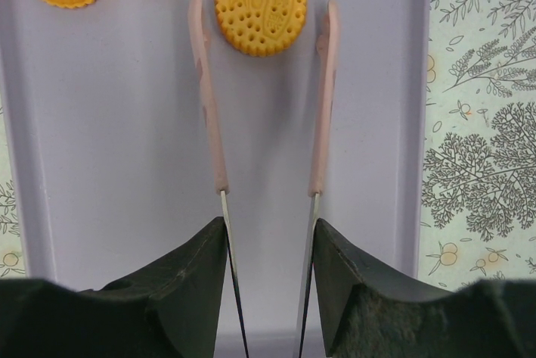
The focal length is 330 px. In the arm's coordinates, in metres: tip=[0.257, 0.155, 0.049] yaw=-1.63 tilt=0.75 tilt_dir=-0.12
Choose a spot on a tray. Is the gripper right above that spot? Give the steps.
Tray: pixel (118, 198)
Spot straight below the gripper: (266, 207)
Gap right in the image: about -0.085 m
Gap up in the image: about 0.007 m
Image right, in the arm's axes = (cos(yaw), sin(yaw)) = (cos(-1.63), sin(-1.63)) = (-0.059, -0.998)
Image up, in the arm's axes = (-sin(yaw), cos(yaw)) = (0.998, -0.059)
Move = gap right * image right + gap up * image up = -0.085 * (-0.059, -0.998) + 0.007 * (0.998, -0.059) = (0.012, 0.084) m
Target = tip + move = (0.257, 0.155) + (0.012, 0.084) = (0.269, 0.239) m
Distance to move = sqrt(0.012^2 + 0.084^2) = 0.085 m
Lined up (within 0.02 m)? 0.085 >= 0.02, so no
